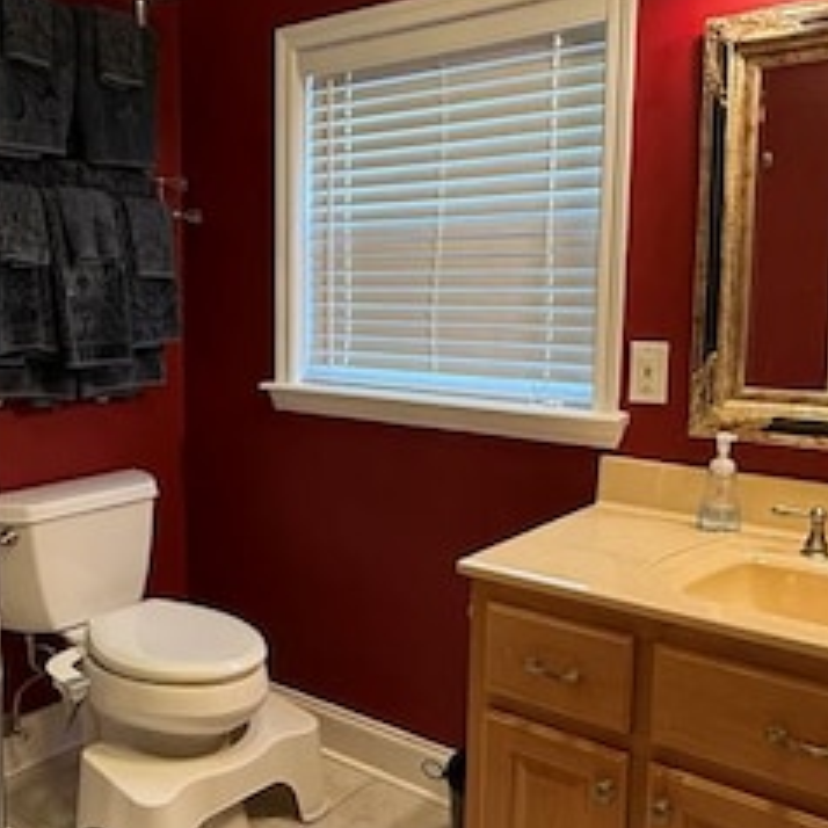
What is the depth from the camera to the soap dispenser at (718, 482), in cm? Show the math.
Opposite edges: (719, 431), (719, 532)
True size across the line of sight ≈ 18.6 cm
Size in the image = 532 − 431 = 101 px
Focal length ≈ 900 px
Depth = focal length × true size / size in the image = 900 × 18.6 / 101 = 165.7 cm
